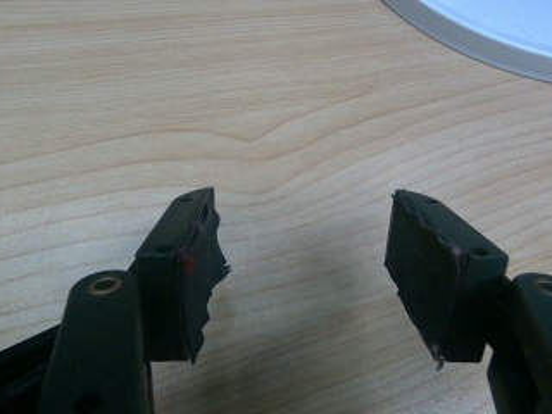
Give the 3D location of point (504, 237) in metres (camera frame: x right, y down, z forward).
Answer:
(0.086, 0.011, 0.142)

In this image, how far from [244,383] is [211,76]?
12.7 centimetres

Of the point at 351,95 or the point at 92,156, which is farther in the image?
the point at 351,95

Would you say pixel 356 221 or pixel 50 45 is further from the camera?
pixel 50 45

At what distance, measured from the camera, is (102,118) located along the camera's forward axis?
0.152m

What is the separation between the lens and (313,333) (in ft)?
0.386

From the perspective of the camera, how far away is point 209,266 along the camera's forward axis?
0.293 ft

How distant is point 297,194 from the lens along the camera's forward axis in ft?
0.468

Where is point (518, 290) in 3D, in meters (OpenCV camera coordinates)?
(0.043, 0.015, 0.067)

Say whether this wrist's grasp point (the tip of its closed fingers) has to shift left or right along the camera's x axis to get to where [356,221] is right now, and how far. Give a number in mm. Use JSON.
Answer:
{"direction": "right", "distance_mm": 22}

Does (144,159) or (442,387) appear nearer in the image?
(442,387)

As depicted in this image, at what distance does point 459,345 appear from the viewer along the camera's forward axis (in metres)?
0.077

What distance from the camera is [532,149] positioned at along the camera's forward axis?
0.541 feet

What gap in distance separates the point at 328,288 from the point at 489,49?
15.0 cm

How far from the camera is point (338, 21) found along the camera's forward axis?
0.647 feet

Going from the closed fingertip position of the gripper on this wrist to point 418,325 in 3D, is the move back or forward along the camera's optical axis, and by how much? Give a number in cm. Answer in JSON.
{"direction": "back", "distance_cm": 2.4}

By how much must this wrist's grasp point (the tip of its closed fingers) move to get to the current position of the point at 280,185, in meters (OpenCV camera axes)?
(-0.006, -0.010, 0.032)

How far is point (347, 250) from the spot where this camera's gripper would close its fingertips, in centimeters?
3.0

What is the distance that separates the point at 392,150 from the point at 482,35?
83 millimetres

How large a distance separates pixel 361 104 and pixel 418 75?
0.038 m

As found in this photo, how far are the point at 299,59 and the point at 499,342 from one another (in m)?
0.149

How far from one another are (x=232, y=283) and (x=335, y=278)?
1.37 inches

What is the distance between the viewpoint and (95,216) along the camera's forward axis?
130 mm

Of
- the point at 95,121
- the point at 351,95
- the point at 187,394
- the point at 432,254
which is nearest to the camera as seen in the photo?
the point at 432,254

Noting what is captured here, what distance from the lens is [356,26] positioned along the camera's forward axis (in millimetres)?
196

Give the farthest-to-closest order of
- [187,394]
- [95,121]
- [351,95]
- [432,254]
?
[351,95]
[95,121]
[187,394]
[432,254]

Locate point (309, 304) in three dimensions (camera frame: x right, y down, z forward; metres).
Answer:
(0.011, 0.032, 0.122)
